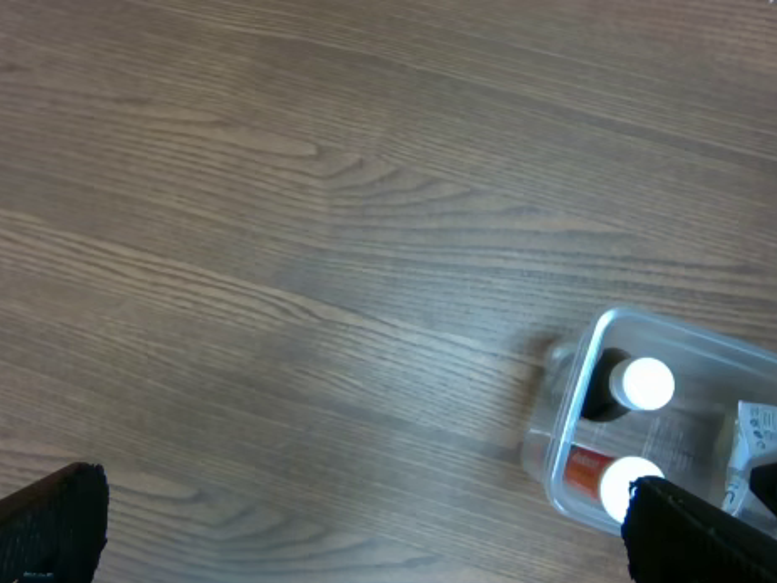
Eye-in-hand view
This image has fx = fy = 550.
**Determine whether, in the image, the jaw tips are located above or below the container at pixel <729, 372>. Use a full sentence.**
The jaw tips appear below the container at pixel <729, 372> in the image.

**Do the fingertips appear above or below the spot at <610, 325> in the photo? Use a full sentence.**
In the photo, the fingertips are below the spot at <610, 325>.

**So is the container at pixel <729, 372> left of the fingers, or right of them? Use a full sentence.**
To grasp the container at pixel <729, 372>, the jaws have to slide right.

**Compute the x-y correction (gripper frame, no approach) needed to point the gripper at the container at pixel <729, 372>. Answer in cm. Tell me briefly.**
Go 28.7 centimeters to the right and 16.4 centimeters down.

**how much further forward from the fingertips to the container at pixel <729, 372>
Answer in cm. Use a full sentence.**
The container at pixel <729, 372> lies ahead of the gripper tips, along the gripper axis, by 29.0 centimeters.

